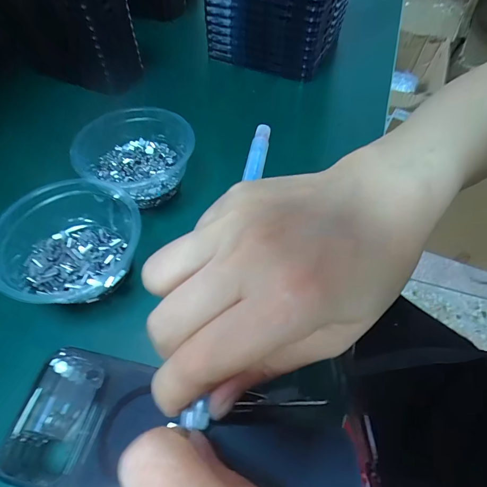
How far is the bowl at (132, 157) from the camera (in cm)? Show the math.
Edge pixels: (69, 153), (192, 153)
Real size ~ 12.5 cm
Apparent size = 192 - 69 = 123 px
Focal length ~ 330 px
Depth = focal length * real size / apparent size = 330 * 12.5 / 123 = 33.5 cm
